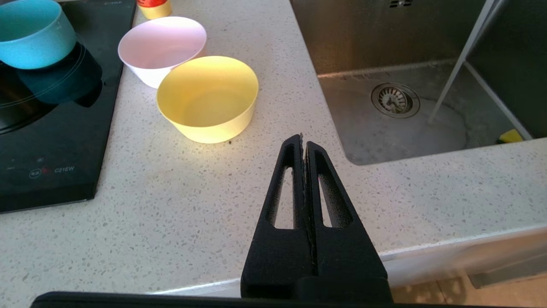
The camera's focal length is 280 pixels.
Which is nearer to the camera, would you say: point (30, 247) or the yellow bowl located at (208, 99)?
point (30, 247)

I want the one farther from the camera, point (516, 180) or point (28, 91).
point (28, 91)

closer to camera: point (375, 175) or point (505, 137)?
point (375, 175)

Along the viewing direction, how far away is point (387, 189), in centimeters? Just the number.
29.1

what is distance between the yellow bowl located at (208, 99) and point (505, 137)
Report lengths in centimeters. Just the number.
60.7

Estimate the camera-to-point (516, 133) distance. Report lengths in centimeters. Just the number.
57.9

